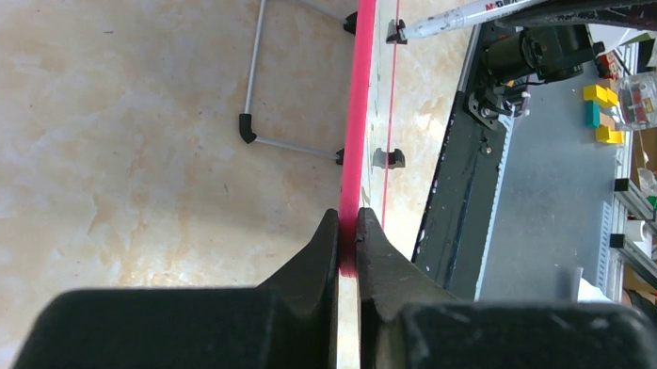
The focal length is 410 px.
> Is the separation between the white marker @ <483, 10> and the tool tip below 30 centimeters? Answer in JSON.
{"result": true}
